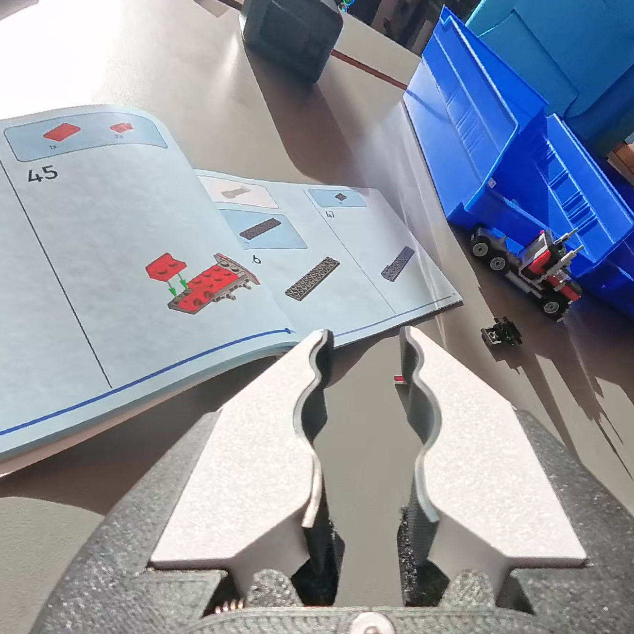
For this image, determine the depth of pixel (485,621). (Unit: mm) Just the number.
44

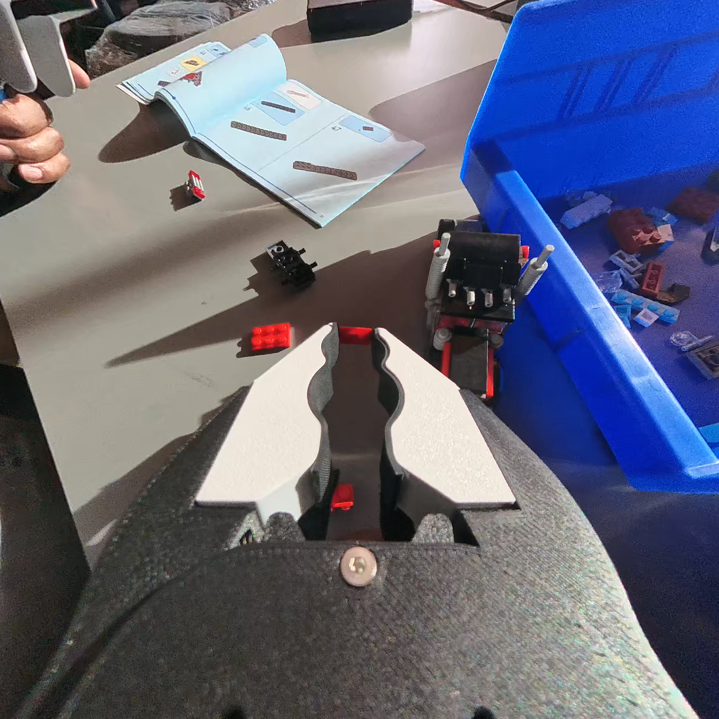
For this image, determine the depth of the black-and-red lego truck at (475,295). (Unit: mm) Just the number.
137

